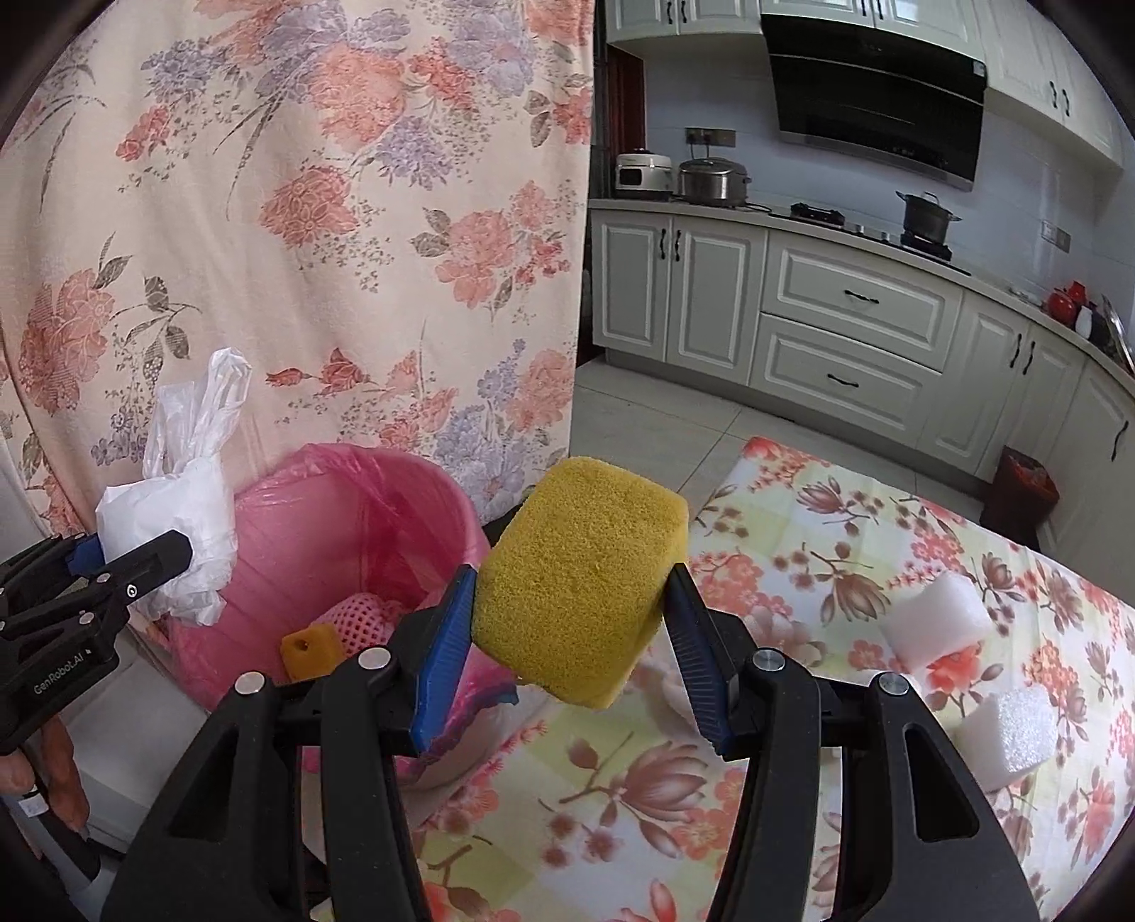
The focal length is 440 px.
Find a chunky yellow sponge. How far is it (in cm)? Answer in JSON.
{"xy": [586, 575], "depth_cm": 11.0}
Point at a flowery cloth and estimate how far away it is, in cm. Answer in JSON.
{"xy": [816, 540], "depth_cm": 33.2}
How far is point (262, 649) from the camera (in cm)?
28.7
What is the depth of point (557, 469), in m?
0.134
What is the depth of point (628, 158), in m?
1.568
